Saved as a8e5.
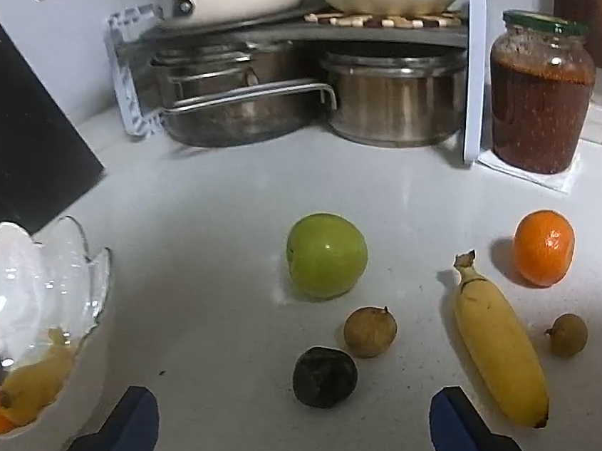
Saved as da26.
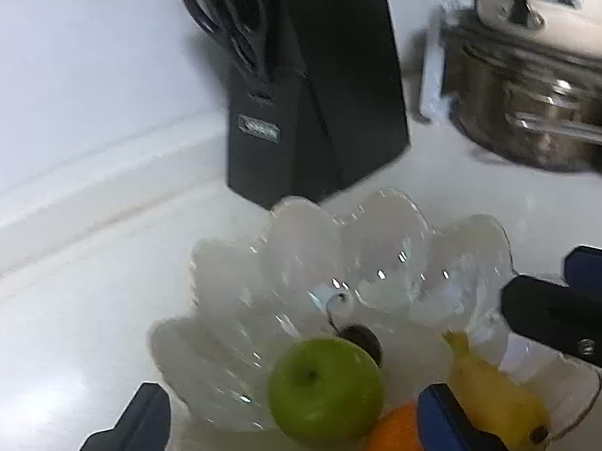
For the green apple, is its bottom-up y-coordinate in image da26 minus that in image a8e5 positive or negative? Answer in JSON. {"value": "negative"}
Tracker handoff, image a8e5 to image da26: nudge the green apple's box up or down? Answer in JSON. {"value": "down"}
